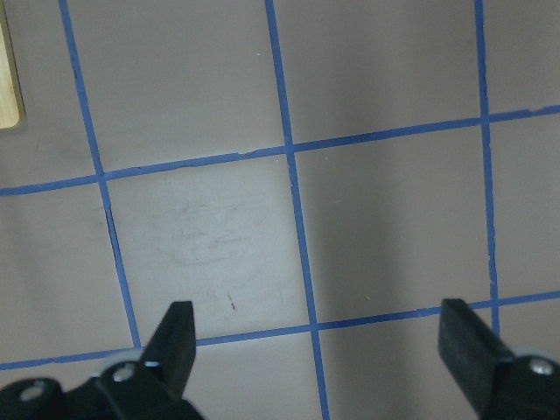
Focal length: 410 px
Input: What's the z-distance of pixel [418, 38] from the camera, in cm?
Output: 47.6 cm
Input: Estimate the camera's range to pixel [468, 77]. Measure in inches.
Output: 19.0 in
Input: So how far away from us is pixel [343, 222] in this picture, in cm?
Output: 51.6 cm
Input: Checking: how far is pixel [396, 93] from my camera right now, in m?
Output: 0.487 m
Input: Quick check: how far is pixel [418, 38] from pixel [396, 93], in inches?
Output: 2.6 in
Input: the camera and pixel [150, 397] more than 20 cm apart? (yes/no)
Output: no
